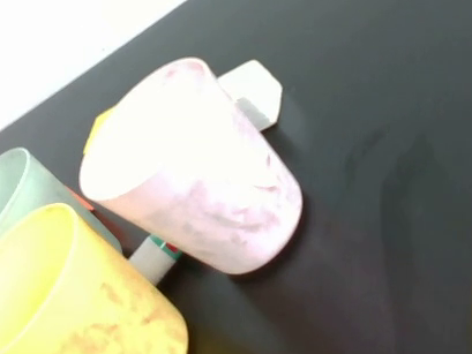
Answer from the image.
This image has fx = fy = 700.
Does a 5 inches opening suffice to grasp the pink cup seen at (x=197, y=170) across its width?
Yes
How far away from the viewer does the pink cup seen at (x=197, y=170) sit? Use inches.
9.6
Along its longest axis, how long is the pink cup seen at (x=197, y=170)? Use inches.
3.5
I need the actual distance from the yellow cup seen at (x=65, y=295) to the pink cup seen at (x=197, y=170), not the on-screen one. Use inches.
2.3
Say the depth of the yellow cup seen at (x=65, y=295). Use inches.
8.9
